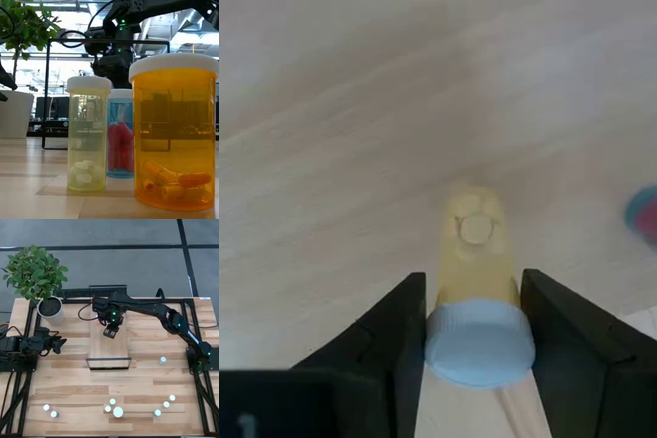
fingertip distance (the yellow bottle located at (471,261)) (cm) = 1
